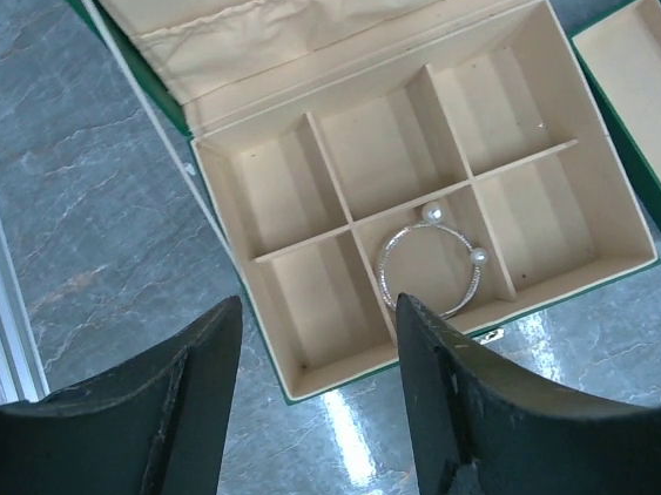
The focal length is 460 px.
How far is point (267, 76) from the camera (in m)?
0.273
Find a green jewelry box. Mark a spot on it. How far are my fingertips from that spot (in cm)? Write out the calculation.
Where the fingertips would meet: pixel (317, 305), depth ≈ 14.9 cm
Green jewelry box: pixel (351, 96), depth ≈ 30.1 cm
Ahead = object depth − fingertip depth = 30.1 − 14.9 = 15.2 cm
Right of the fingertips ≈ 2.1 cm
Down from the fingertips ≈ -11.8 cm
Distance = √(ahead² + right² + down²) = √(15.2² + 2.1² + (-11.8)²) = 19.4 cm
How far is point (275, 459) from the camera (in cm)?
32.3
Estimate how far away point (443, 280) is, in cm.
31.5
